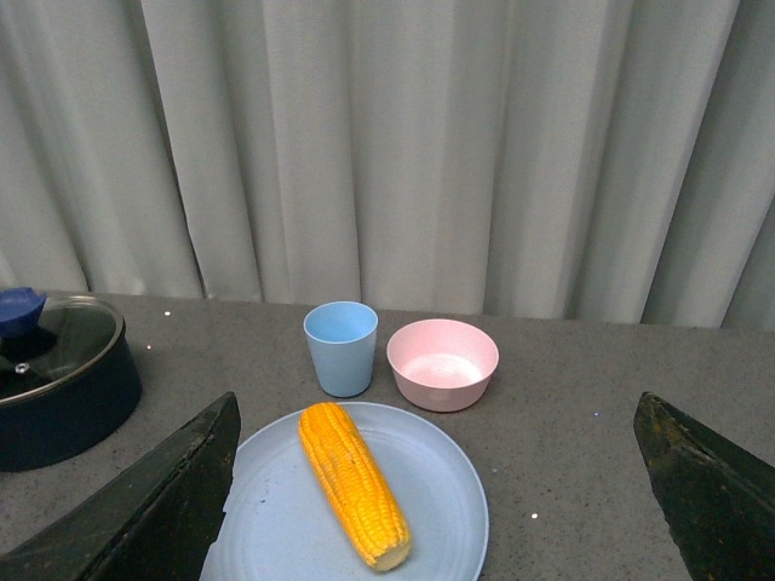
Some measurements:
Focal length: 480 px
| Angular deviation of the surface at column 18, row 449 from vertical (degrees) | 9° |
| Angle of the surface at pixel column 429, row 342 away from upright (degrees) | 22° |
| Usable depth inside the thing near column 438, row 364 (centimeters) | 4 centimeters |
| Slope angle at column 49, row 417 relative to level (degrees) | 82° |
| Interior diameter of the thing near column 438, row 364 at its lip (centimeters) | 11 centimeters |
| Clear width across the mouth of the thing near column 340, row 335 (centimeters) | 7 centimeters |
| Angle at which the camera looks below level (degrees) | 30° |
